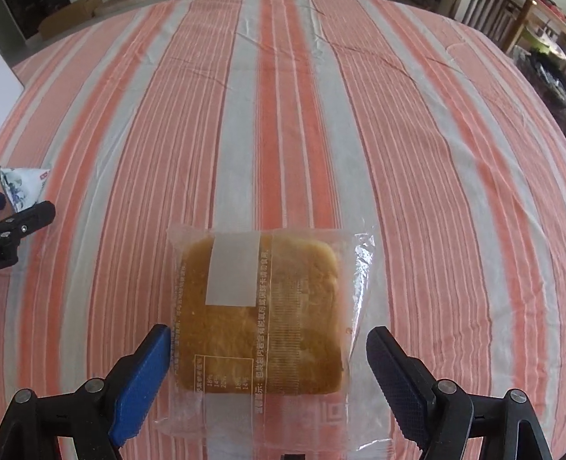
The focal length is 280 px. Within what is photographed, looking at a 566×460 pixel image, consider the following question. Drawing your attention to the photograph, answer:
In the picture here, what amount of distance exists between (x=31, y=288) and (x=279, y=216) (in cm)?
20.2

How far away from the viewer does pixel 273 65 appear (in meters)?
0.240

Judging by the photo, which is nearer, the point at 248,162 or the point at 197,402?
the point at 197,402

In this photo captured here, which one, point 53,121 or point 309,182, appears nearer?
point 309,182

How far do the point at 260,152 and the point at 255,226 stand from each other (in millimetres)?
58

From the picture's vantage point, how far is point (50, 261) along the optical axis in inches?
6.17

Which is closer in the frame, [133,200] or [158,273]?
[158,273]

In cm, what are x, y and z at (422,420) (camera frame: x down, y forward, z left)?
(5.4, 6.0, -4.2)

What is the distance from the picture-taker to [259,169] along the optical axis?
0.188 meters

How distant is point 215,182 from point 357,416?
17.3cm

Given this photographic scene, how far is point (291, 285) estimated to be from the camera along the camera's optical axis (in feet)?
0.370

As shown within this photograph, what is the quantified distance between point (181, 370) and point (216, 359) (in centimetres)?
1.7

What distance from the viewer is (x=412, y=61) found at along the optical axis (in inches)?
10.30

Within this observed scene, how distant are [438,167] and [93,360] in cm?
28.9

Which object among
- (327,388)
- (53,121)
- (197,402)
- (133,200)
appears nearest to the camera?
(327,388)

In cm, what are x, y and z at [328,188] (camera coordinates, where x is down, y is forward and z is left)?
(-2.8, 18.4, -3.0)

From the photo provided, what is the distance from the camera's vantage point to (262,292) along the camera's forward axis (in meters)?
0.112

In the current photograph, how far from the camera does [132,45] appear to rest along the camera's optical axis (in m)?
0.272

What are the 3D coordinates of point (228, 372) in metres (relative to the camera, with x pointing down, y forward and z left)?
(0.057, 0.100, 0.022)

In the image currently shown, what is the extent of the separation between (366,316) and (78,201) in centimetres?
22.5

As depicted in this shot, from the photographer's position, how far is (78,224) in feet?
0.555

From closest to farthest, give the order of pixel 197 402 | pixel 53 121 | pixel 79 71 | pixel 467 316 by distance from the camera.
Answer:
1. pixel 197 402
2. pixel 467 316
3. pixel 53 121
4. pixel 79 71

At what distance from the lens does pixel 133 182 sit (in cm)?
18.3
